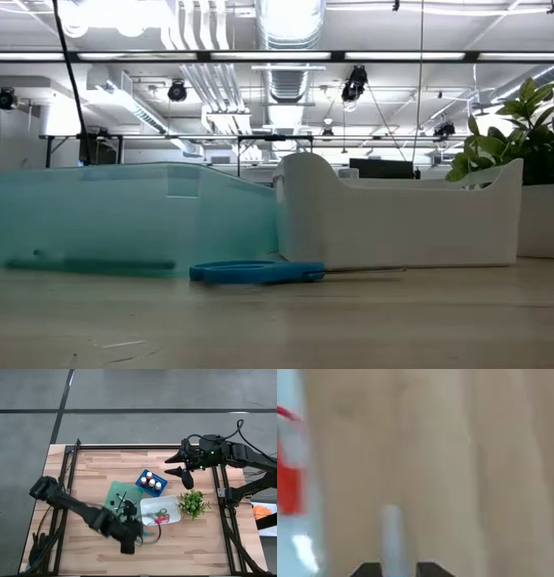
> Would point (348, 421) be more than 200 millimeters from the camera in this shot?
Yes.
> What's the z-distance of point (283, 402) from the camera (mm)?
321
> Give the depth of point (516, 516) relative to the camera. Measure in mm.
305
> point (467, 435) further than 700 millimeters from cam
No.
